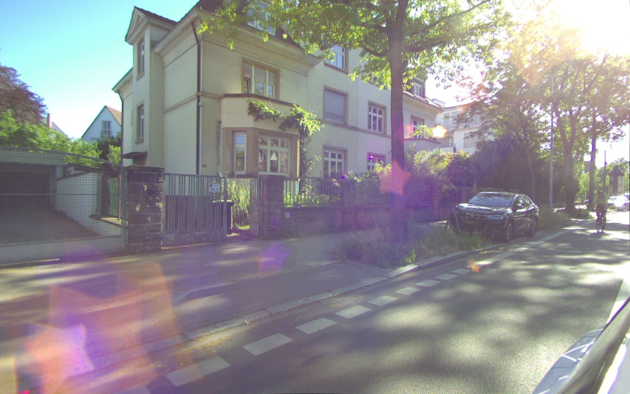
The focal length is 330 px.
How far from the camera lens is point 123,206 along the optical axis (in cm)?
686

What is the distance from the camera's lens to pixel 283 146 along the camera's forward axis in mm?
16330

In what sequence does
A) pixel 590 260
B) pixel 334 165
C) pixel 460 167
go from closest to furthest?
pixel 590 260 < pixel 334 165 < pixel 460 167

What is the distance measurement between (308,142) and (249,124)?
449 cm

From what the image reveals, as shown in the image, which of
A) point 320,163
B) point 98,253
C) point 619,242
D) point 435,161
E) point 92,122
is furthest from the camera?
point 92,122

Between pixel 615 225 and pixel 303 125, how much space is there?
1612 cm

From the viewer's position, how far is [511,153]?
2674 cm

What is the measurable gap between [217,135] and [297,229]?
5.97m

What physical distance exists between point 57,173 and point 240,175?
11905 mm

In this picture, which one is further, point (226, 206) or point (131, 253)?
point (226, 206)

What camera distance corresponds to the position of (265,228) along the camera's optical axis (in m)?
9.29

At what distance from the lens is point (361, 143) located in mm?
20107

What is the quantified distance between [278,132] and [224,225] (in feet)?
17.5

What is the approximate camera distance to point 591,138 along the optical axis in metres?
36.1

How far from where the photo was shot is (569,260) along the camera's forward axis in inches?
297

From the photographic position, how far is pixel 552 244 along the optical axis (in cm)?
1012

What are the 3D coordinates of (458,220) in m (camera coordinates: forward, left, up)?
(11.12, -5.06, -0.88)

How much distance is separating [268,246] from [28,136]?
2717 cm

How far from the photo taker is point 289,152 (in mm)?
14862

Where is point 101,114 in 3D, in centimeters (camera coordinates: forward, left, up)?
(5308, 3414, 1232)

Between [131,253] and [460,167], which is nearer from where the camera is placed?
[131,253]

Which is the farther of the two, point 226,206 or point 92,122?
point 92,122

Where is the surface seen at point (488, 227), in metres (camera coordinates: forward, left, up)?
(8.91, -4.86, -0.91)
